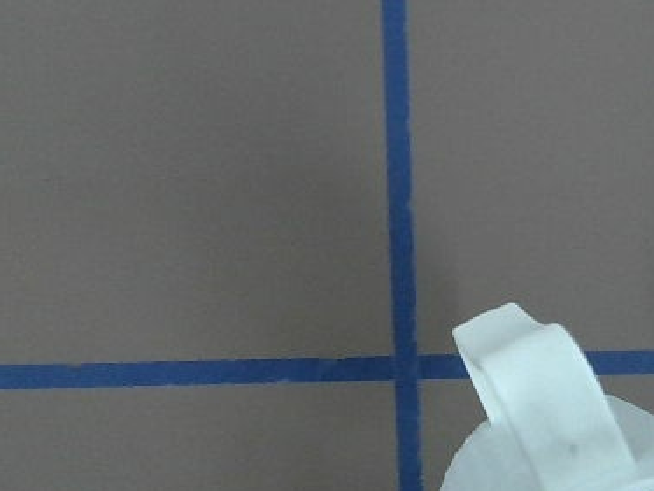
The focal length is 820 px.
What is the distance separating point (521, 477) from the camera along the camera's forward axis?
0.163 metres

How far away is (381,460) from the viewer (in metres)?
0.332

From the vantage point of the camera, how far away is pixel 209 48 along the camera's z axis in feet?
1.112

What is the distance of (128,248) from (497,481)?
0.695 feet

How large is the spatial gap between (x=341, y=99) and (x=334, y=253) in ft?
0.207

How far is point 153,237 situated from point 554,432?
22.2cm

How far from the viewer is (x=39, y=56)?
345 millimetres

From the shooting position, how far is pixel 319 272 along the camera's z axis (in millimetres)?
335

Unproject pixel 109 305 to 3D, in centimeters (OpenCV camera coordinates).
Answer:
(-8.7, 2.4, 34.2)

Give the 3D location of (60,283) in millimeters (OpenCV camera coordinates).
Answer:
(-107, 15, 344)

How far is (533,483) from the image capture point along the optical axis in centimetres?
15.7

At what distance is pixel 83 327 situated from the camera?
1.124 feet

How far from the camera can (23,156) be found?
0.345 metres

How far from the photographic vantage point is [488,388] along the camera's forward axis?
0.164 meters

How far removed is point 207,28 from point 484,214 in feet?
0.446

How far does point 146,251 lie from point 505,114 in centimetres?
15.7

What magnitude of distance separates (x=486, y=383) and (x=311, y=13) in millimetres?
215

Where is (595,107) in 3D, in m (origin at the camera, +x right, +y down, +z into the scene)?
(0.110, -0.057, 0.326)
